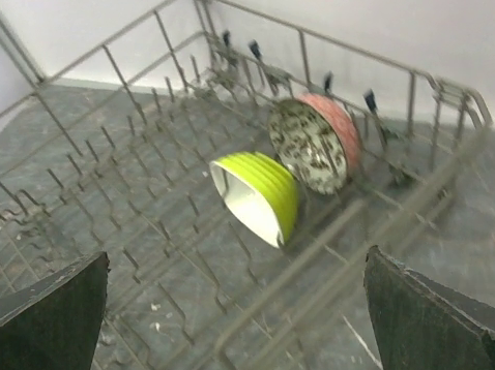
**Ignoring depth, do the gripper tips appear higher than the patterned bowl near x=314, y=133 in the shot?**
Nope

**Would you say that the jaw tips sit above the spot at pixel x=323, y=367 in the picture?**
Yep

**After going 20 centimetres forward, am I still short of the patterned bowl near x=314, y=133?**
Yep

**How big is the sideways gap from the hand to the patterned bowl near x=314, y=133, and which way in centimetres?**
9.0 centimetres right

